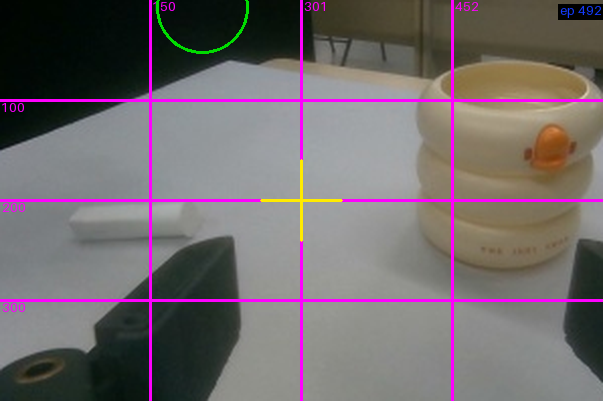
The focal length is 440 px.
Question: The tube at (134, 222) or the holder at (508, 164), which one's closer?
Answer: the holder

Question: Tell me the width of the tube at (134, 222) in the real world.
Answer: ~1.0 inches

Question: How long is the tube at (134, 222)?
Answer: ~3.7 inches

